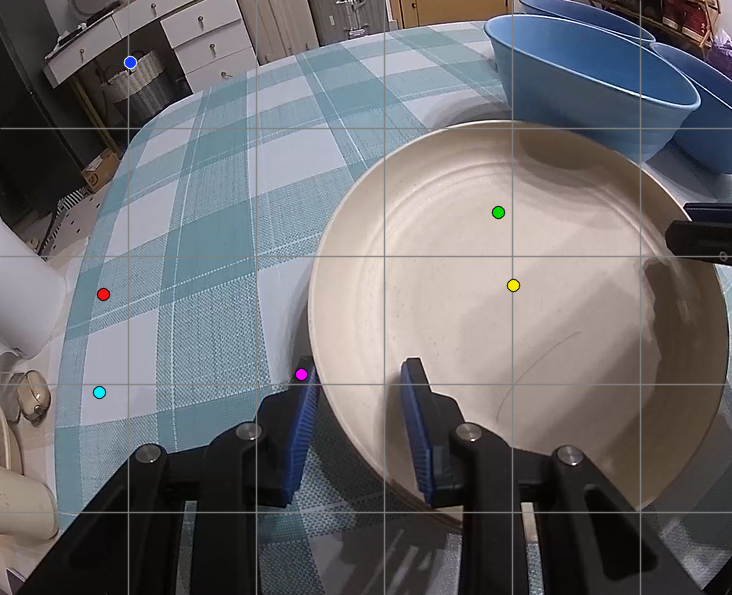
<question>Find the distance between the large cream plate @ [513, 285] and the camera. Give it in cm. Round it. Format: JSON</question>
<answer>{"value_cm": 17}</answer>
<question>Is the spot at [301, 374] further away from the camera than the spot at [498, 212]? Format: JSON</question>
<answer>{"value": false}</answer>
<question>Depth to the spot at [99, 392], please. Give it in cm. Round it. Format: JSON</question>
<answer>{"value_cm": 19}</answer>
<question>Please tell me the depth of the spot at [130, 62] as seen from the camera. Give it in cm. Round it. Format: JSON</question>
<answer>{"value_cm": 127}</answer>
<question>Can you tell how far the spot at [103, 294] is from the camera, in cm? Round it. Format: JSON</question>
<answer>{"value_cm": 24}</answer>
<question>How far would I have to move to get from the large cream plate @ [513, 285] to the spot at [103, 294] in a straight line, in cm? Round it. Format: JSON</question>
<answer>{"value_cm": 33}</answer>
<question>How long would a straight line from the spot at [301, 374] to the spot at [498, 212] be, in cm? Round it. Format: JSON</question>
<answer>{"value_cm": 15}</answer>
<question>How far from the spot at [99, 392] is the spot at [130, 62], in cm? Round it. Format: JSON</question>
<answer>{"value_cm": 216}</answer>
